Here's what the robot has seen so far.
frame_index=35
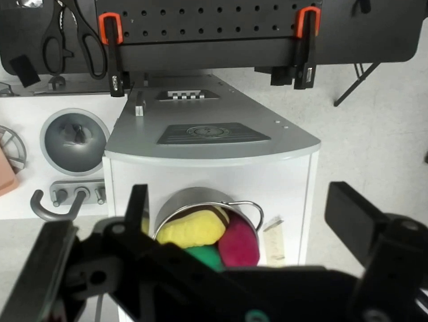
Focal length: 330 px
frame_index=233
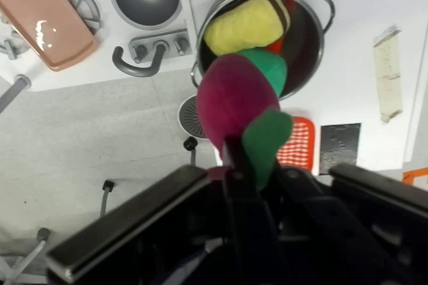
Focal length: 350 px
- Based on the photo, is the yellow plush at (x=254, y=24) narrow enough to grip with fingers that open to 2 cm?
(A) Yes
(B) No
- B
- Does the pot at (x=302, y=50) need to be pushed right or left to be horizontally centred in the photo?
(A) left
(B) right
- A
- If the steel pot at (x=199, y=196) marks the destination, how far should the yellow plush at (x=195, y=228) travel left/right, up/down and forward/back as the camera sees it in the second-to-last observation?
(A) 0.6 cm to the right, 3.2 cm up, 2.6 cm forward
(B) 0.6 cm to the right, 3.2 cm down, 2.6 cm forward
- A
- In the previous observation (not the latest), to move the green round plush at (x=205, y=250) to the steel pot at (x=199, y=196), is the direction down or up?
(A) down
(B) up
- B
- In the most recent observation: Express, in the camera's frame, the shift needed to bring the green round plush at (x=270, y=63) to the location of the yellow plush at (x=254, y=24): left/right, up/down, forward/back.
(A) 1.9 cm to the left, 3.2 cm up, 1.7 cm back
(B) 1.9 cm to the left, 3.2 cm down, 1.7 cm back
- A
